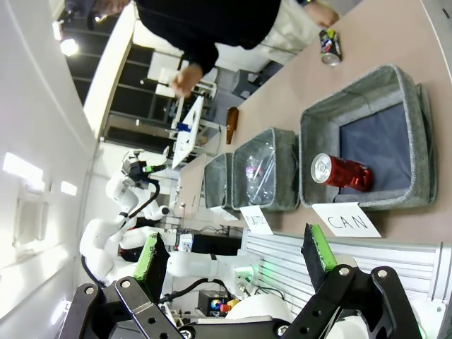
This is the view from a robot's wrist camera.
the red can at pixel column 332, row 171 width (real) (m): 0.049
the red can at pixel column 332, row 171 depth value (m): 0.412
